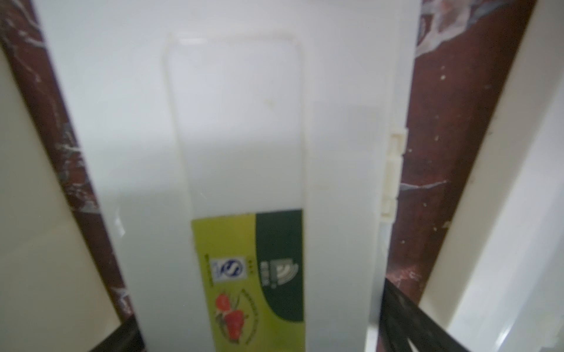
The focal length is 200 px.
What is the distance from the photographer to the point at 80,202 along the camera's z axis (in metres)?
0.084

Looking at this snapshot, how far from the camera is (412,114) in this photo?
0.272 ft

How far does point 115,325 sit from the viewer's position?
3.96 inches

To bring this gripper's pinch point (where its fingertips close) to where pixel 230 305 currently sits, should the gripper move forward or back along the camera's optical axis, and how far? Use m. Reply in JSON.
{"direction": "back", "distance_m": 0.034}

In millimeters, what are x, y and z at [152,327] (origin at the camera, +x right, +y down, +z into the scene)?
(-39, 45, 62)

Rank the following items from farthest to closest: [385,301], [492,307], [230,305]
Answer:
[492,307] > [385,301] > [230,305]

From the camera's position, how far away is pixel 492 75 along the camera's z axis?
8.1 centimetres

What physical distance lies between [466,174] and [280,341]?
4.11 inches

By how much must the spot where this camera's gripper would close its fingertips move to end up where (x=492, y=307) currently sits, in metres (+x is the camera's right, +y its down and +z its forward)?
(0.124, 0.022, 0.019)

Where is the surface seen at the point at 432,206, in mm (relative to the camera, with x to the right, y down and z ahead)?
(75, 15, 95)

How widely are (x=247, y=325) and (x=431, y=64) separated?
0.112 metres

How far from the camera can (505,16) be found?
0.248 ft

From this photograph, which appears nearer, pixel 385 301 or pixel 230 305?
pixel 230 305

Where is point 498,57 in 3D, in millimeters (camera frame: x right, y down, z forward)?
(89, -43, 79)

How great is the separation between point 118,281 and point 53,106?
0.247ft

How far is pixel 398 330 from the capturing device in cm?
7.8

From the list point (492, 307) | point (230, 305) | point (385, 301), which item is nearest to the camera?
point (230, 305)

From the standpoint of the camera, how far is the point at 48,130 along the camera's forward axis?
76 mm

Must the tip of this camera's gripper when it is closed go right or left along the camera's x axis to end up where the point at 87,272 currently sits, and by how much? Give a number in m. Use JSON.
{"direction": "left", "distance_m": 0.087}

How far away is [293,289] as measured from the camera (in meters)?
0.062

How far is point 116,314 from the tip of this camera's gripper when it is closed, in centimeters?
8.4

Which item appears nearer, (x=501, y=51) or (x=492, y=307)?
(x=501, y=51)

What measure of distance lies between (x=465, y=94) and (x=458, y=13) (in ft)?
0.093

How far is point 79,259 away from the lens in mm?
88

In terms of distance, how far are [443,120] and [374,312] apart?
8.0cm

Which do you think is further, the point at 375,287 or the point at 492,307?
the point at 492,307
